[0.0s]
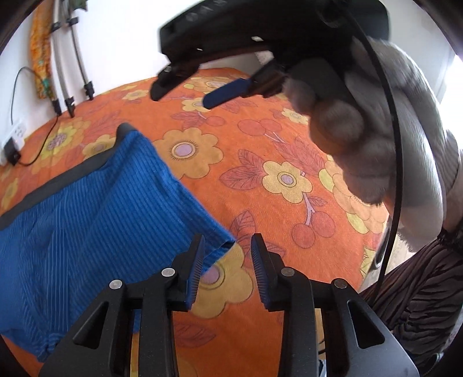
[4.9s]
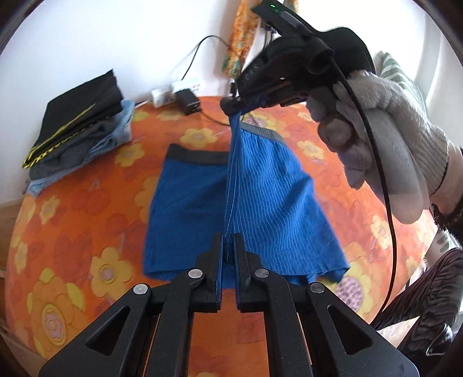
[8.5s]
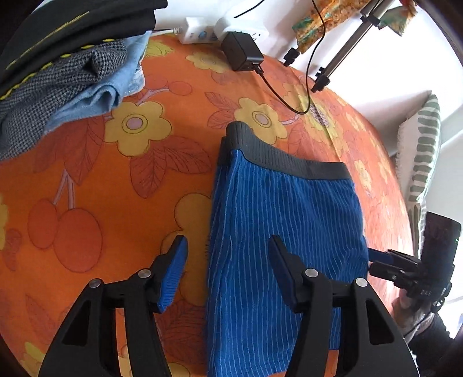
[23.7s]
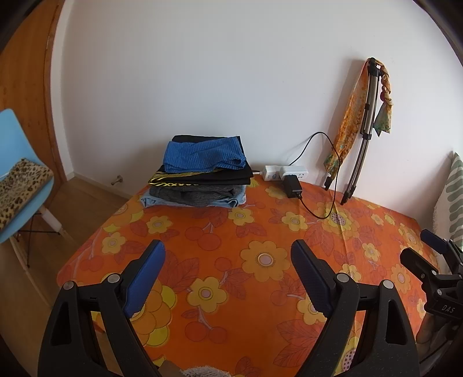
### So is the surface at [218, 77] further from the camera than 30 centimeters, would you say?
yes

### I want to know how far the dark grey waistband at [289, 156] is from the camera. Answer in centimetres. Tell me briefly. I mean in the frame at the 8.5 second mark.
Estimated at 18.5 centimeters.

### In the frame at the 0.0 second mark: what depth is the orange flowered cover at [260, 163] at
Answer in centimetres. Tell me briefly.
23.2 centimeters or so.

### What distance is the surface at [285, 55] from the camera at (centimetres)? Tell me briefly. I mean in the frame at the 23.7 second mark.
Somewhere near 41.8 centimeters.

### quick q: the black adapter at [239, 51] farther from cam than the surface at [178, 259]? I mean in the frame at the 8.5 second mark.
yes

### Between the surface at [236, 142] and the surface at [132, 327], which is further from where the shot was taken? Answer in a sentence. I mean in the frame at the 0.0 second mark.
The surface at [236, 142] is further.

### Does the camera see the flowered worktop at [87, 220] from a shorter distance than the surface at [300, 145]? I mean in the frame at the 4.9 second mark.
yes

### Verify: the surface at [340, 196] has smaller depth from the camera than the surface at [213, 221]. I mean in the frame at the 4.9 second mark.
no

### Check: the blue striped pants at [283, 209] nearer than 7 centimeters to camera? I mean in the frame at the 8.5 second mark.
no

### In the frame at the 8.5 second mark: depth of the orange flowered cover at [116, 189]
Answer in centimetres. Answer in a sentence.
It's roughly 12.1 centimeters from the lens.

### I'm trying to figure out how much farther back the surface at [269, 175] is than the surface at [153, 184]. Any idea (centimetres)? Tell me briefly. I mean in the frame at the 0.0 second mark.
Looks like 4.3 centimeters.

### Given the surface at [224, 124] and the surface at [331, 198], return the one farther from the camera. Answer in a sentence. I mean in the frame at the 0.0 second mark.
The more distant is the surface at [224, 124].

